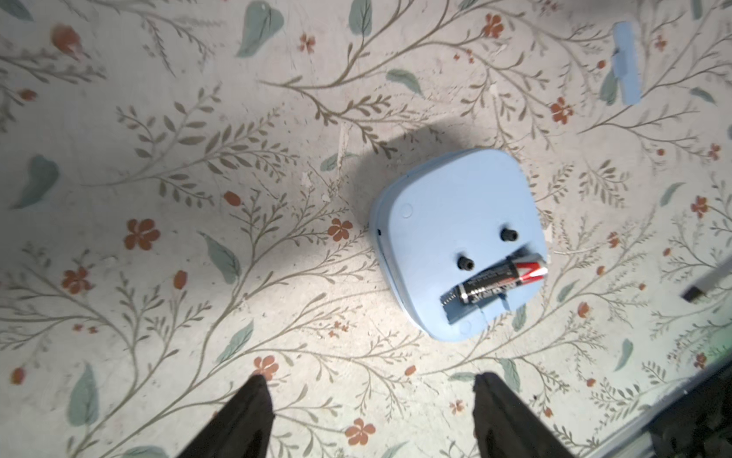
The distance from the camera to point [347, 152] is 0.173 m.
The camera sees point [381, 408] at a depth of 0.190 m.
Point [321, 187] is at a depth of 0.171 m.
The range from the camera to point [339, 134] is 0.171 m.
